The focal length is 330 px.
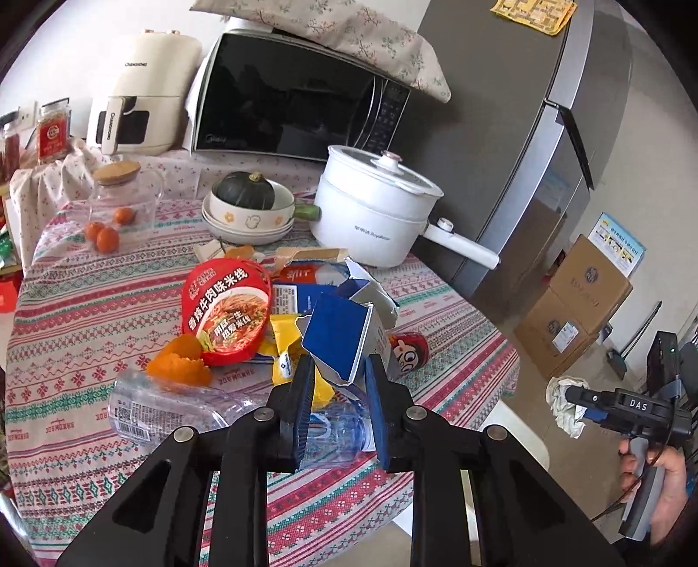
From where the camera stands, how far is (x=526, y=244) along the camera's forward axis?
2.094ft

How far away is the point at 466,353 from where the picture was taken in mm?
401

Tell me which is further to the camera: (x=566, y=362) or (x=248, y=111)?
(x=566, y=362)

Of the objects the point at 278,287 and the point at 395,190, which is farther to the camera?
the point at 395,190

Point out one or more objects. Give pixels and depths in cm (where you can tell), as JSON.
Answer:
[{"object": "microwave", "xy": [295, 96], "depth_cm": 42.1}, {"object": "grey fridge", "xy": [522, 130], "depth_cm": 44.0}, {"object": "red noodle lid", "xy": [227, 313], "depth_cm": 24.7}, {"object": "glass jar", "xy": [124, 196]}, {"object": "green squash", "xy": [249, 205], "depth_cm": 38.0}, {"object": "white electric pot", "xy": [372, 213], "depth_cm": 42.5}]

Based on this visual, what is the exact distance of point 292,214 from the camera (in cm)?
44.9

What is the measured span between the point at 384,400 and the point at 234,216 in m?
0.379

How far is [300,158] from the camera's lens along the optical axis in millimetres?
559

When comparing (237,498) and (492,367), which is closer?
(237,498)

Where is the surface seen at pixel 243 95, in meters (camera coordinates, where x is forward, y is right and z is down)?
(0.371, -0.178, -0.363)

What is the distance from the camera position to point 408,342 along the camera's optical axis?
0.303 metres

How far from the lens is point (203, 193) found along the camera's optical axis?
494mm

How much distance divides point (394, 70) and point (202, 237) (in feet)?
1.708

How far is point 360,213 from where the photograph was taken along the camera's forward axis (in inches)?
16.89

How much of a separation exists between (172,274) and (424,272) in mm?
485

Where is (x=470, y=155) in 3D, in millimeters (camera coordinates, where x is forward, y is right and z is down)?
(579, 337, -361)

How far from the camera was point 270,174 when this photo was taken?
1.785 ft

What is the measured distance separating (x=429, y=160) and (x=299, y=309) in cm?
64.2
